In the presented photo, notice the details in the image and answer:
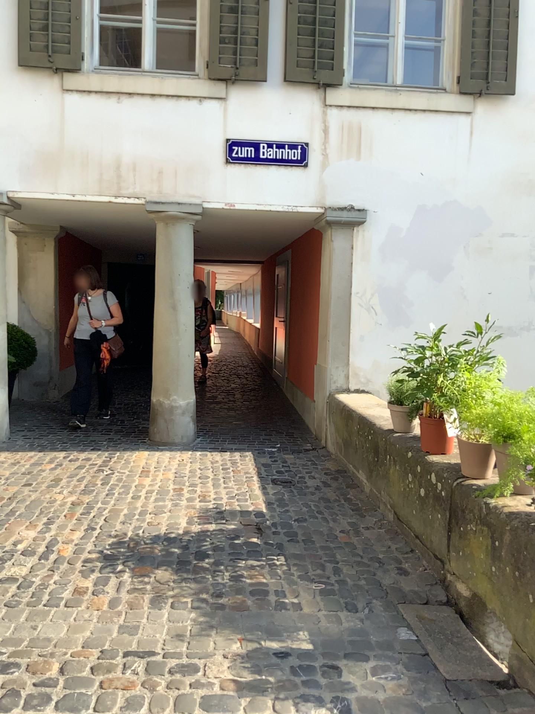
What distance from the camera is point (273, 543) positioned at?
349 cm

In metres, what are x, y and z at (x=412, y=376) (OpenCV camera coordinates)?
(0.84, 0.13, 3.47)

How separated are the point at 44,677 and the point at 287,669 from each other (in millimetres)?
905

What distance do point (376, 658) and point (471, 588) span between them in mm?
647

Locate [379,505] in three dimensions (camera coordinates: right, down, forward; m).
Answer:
(0.76, 1.04, 4.11)

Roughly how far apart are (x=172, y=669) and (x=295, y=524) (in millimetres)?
1627

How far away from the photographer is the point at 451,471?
3004 mm

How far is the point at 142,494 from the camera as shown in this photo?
4.24m

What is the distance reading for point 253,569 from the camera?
10.4 ft

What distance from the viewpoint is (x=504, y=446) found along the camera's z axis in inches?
108

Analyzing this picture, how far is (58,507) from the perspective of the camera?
3.87 metres

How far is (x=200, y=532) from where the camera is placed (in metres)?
3.59

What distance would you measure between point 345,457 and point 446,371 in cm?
183

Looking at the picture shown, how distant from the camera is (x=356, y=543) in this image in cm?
353

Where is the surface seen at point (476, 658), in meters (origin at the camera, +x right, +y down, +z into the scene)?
(0.88, 1.28, 2.50)

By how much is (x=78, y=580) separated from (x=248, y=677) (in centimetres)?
109

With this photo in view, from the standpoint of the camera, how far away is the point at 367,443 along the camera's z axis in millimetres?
4344
